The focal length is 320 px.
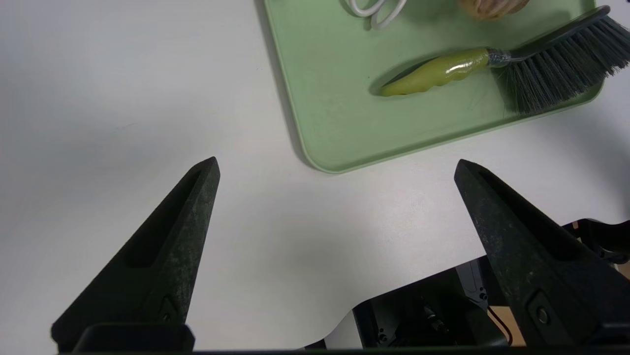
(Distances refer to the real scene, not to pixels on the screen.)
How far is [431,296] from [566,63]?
0.327m

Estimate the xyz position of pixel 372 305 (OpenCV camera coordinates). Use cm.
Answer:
(8.4, 18.1, 45.6)

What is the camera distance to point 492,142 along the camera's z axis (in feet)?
1.183

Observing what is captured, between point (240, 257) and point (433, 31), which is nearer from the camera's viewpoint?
point (240, 257)

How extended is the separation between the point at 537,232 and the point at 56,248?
1.157ft

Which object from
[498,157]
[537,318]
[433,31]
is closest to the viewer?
[537,318]

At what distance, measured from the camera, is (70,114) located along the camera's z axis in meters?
0.276

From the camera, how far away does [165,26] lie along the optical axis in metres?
0.287

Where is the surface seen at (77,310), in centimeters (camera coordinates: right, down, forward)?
(-4.7, 2.6, 6.2)

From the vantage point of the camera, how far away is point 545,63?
328 millimetres

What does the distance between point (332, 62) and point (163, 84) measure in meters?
0.161

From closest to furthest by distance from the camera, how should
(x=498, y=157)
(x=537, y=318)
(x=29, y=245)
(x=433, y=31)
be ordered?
(x=537, y=318), (x=29, y=245), (x=433, y=31), (x=498, y=157)

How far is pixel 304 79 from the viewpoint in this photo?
1.024ft

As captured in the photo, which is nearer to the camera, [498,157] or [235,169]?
[235,169]

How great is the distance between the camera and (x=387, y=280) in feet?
1.131

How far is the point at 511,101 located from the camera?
36.0 cm

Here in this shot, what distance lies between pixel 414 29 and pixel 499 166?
0.596ft

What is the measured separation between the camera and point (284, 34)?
1.003ft

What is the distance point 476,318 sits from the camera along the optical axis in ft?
1.287

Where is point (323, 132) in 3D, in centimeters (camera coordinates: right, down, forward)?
(0.9, -4.7, 31.9)

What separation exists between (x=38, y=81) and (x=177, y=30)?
0.125 m

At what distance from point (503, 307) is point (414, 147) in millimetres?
360
